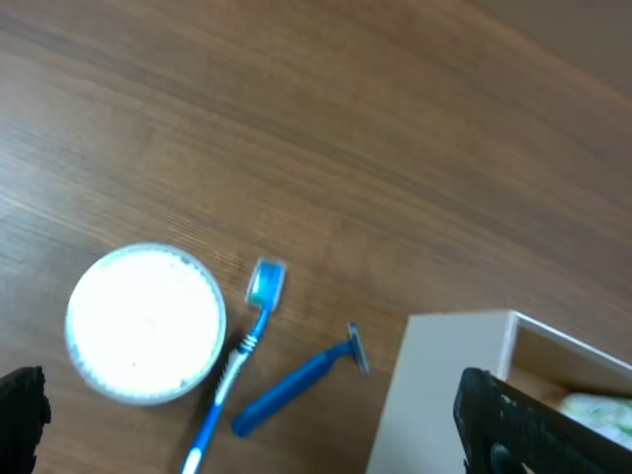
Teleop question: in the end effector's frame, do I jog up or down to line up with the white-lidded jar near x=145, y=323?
down
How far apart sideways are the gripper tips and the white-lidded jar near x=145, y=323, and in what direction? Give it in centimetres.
left 6 centimetres
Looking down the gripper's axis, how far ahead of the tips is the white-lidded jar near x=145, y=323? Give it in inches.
approx. 4 inches
